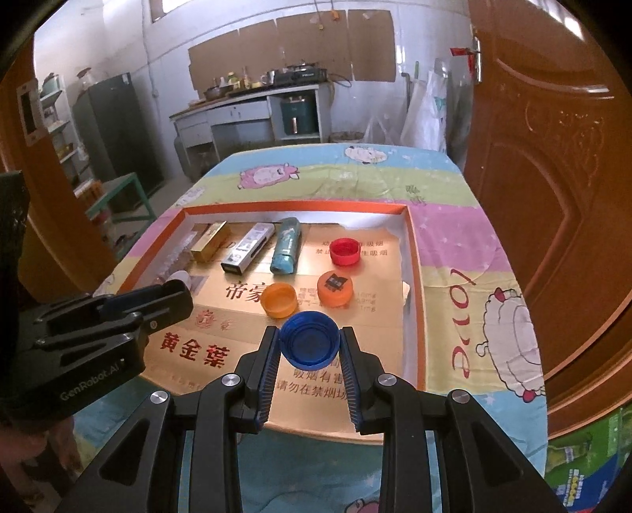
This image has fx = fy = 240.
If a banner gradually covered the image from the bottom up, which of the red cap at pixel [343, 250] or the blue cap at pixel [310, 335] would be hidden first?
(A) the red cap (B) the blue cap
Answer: B
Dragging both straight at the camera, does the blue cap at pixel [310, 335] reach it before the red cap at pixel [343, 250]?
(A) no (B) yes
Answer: B
